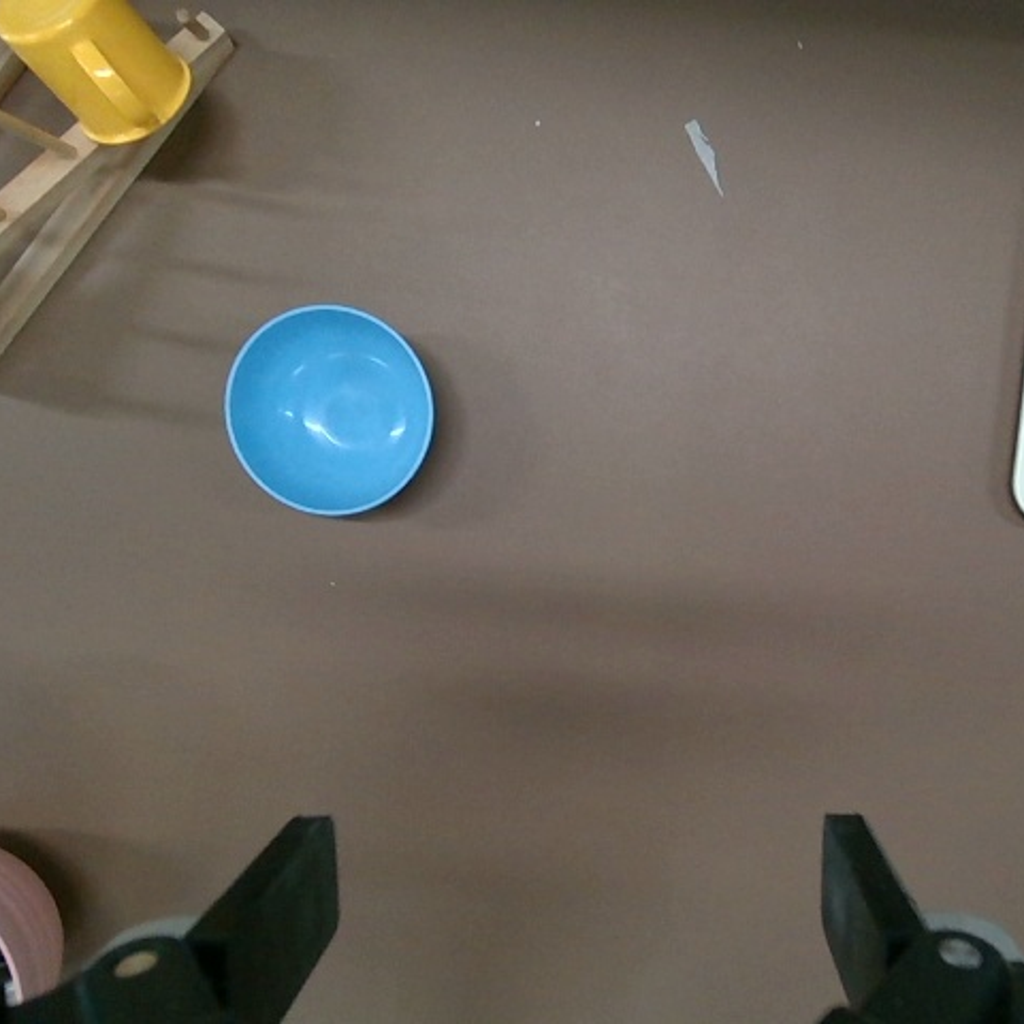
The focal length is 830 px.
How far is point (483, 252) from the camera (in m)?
0.568
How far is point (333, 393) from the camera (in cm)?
56.5
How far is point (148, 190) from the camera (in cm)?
56.4
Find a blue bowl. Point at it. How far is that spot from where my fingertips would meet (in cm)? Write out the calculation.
Where the fingertips would meet: at (582, 833), depth ≈ 16.4 cm
Blue bowl: at (325, 393), depth ≈ 56.4 cm
Forward = object depth - fingertip depth = 56.4 - 16.4 = 40.0 cm
Right of the fingertips ≈ -20.1 cm
Down from the fingertips ≈ -15.0 cm
Distance = √(forward² + right² + down²) = √(40.0² + (-20.1)² + (-15.0)²) = 47.2 cm
